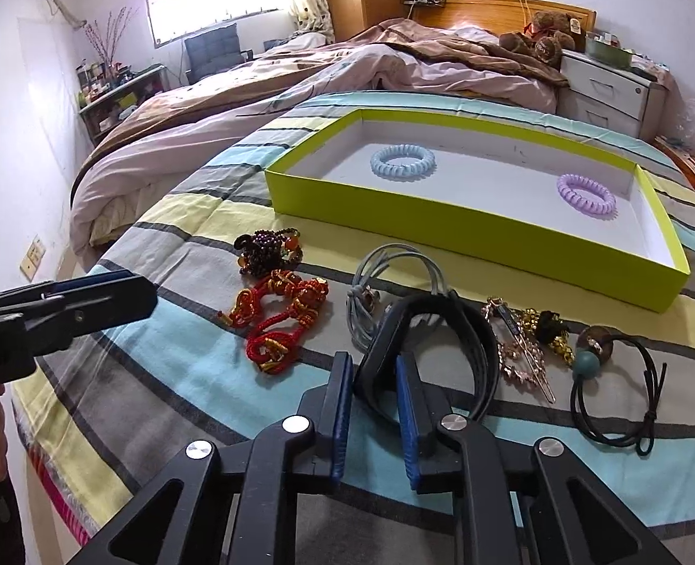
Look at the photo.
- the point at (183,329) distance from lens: 0.162 meters
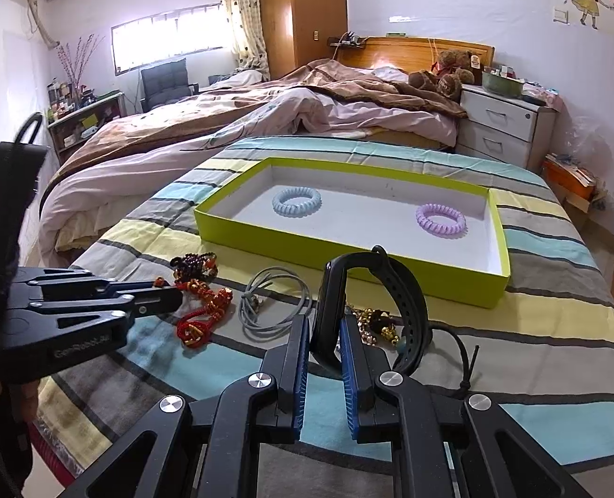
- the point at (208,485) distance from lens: 0.041 meters
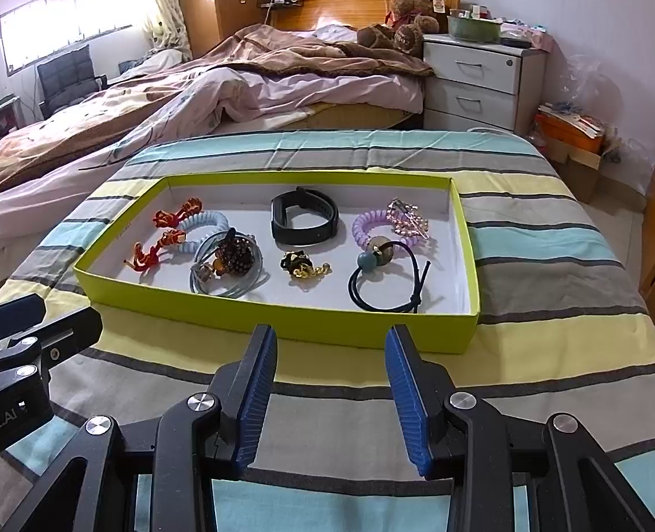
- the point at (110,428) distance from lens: 0.065 meters
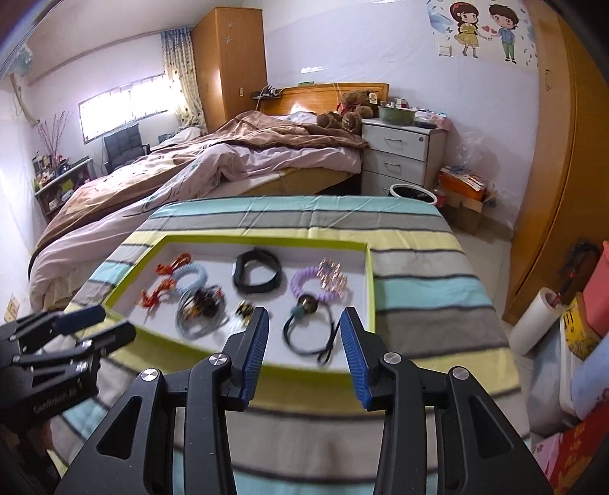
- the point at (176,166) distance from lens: 0.894 meters
